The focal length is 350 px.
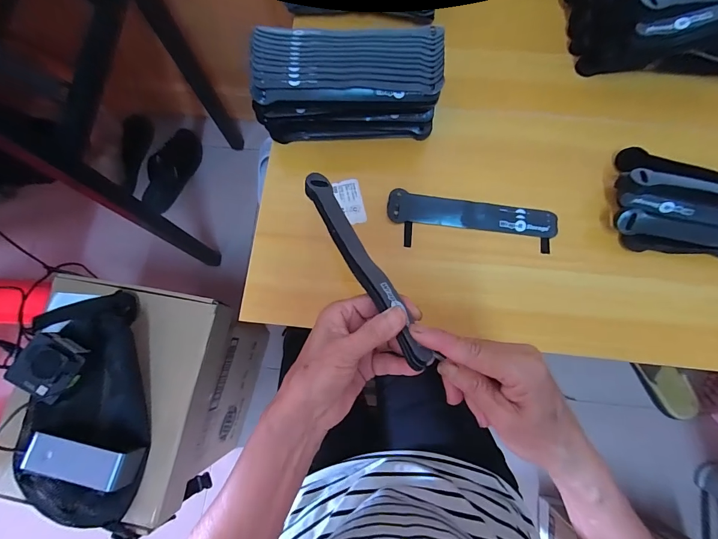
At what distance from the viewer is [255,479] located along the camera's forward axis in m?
0.26

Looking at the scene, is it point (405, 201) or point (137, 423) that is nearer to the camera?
point (405, 201)

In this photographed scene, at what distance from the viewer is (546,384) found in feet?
0.74

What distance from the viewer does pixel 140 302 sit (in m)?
0.55

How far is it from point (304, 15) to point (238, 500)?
1.897 ft

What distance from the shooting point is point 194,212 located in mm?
959

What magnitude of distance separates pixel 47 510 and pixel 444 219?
633 millimetres

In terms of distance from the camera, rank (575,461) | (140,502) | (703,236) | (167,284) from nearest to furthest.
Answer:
(575,461) < (703,236) < (140,502) < (167,284)

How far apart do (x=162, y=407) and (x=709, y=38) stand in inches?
32.47

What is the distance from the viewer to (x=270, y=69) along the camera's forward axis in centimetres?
37.3

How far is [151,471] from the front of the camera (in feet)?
1.63

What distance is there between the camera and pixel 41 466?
44.3 centimetres

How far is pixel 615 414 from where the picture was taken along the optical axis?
835mm

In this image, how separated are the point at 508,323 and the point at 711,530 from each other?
84.0 centimetres

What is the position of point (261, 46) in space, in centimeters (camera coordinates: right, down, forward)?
(-10.2, -23.6, 37.0)

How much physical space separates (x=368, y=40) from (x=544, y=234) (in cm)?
29.5

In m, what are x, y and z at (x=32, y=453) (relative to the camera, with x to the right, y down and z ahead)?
(-0.419, 0.237, 0.451)

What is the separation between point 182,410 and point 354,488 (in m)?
0.30

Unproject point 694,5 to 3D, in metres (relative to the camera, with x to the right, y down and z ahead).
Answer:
(0.349, -0.274, 0.365)

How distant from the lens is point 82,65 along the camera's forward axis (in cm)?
47.9

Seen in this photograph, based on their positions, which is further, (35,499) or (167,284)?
(167,284)

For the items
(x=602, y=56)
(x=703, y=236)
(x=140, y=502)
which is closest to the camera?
(x=703, y=236)

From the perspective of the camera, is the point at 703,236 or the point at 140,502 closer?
the point at 703,236
